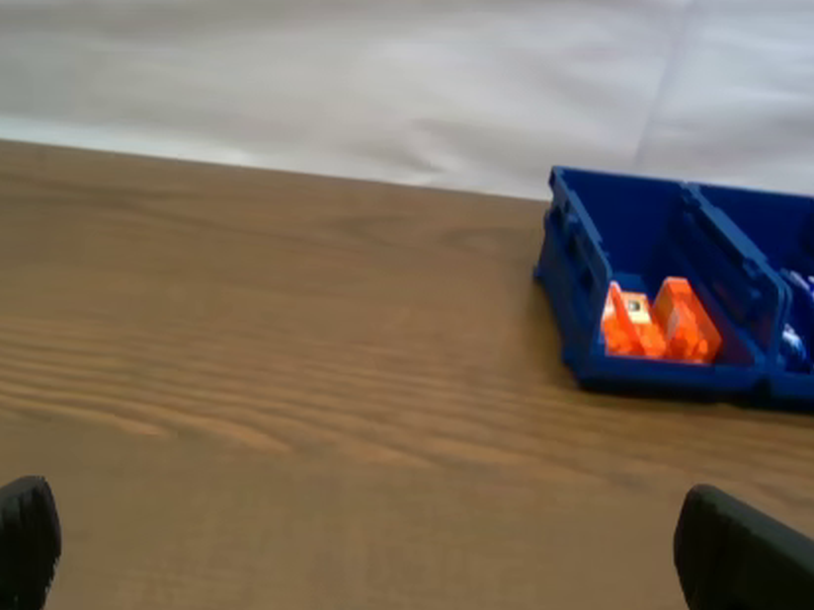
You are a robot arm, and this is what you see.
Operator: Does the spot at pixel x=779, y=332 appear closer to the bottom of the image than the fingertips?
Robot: no
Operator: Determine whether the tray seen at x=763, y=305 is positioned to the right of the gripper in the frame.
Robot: yes
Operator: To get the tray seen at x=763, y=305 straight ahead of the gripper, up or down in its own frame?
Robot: down
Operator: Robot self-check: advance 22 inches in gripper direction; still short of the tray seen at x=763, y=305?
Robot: no
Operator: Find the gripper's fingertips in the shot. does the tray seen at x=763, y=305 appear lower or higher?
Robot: higher
